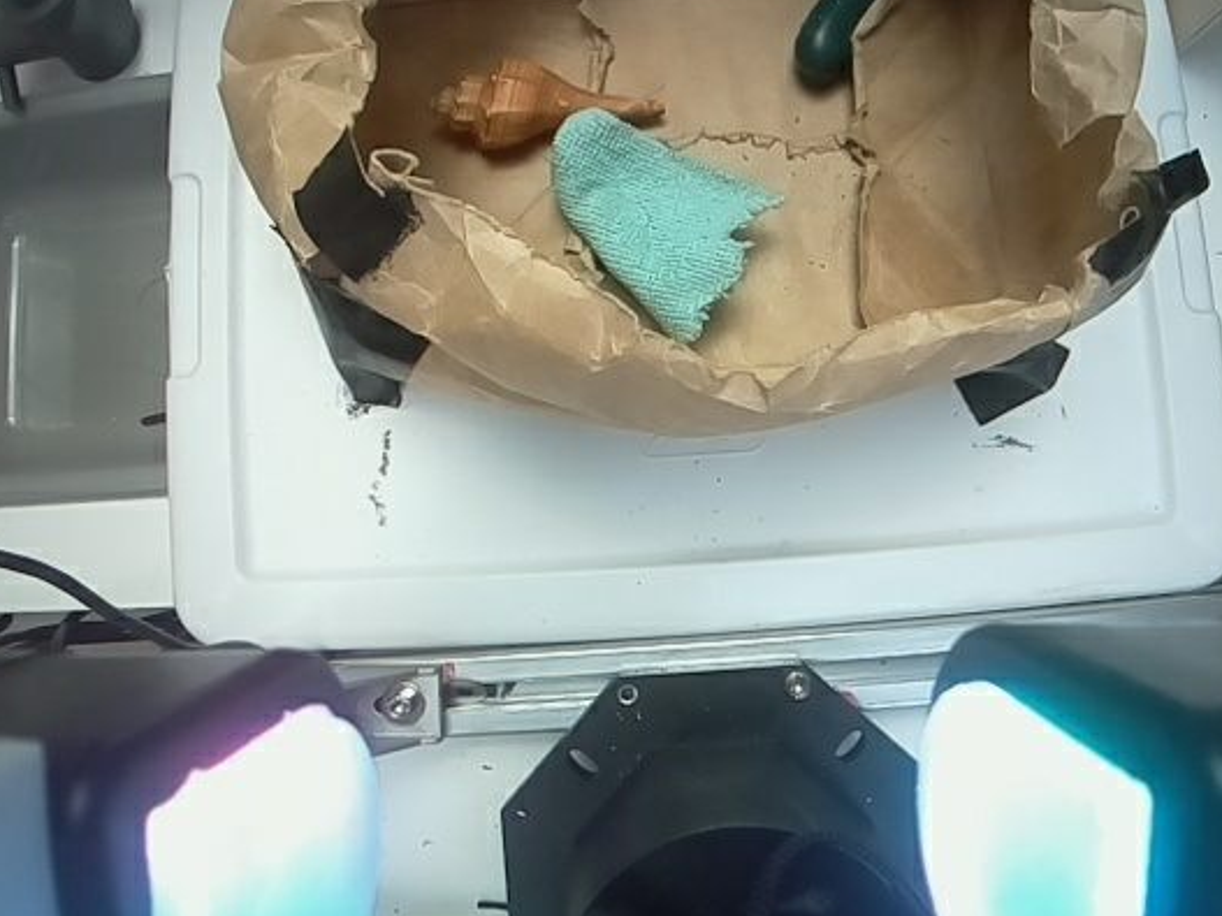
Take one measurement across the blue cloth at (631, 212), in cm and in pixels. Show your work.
Physical size ~ 7.8 cm
Edges: (552, 168), (742, 275)
Size in the image = sqrt((742 - 552)**2 + (275 - 168)**2) = 218 px
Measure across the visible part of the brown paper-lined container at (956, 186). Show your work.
Physical size ~ 23.4 cm
Edges: (239, 148), (1151, 148)
Size in the image = 1151 - 239 = 912 px
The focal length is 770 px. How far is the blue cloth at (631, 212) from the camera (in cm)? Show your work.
Depth = focal length * physical size / size in the image = 770 * 7.8 / 218 = 27.6 cm
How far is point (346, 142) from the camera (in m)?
0.17
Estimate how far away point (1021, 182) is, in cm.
28.6
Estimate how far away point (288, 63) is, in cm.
20.2
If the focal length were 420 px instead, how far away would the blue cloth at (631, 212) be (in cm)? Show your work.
Depth = focal length * physical size / size in the image = 420 * 7.8 / 218 = 15.0 cm
